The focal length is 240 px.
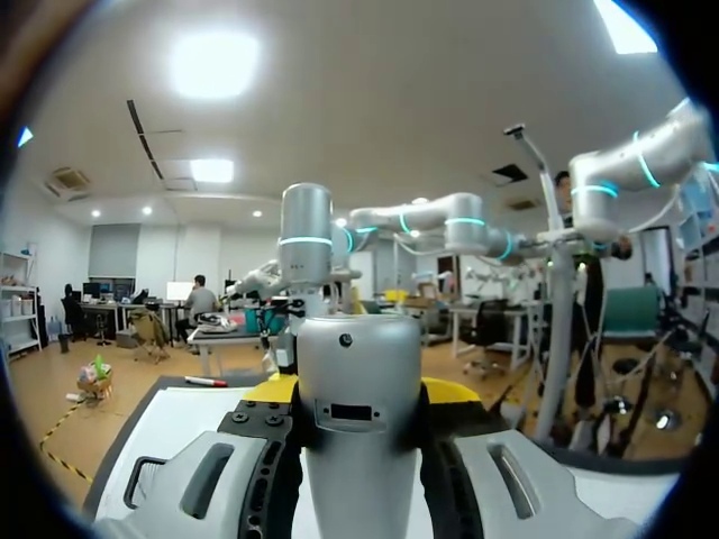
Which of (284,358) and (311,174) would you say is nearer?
(284,358)

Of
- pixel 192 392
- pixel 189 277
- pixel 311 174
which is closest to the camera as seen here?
pixel 192 392

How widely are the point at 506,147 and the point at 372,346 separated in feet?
9.889

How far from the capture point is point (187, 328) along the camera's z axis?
3072 millimetres

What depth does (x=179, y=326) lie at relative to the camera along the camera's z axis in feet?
10.039

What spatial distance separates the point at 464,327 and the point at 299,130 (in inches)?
130.66

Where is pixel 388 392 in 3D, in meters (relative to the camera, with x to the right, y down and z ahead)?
(0.008, 0.038, 0.072)

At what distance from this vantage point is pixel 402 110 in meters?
1.783

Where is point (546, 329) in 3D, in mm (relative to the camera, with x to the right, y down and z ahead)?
(3001, 857, 3047)

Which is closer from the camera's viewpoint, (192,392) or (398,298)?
(192,392)

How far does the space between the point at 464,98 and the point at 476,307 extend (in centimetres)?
261.3

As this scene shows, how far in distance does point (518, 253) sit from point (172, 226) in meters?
5.532

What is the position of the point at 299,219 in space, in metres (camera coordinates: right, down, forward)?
(-0.117, -0.104, 0.402)

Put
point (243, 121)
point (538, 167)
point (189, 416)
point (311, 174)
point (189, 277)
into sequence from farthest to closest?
point (189, 277), point (311, 174), point (243, 121), point (538, 167), point (189, 416)

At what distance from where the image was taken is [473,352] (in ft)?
11.053

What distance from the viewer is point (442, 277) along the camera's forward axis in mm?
4924

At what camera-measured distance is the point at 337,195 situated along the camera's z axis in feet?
12.470

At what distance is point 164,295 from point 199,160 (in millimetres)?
2967

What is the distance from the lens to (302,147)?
93.53 inches

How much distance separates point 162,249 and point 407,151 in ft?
15.901

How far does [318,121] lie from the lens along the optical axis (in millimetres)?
1946

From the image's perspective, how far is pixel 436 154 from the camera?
249.4 centimetres

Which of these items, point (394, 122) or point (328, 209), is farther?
point (394, 122)
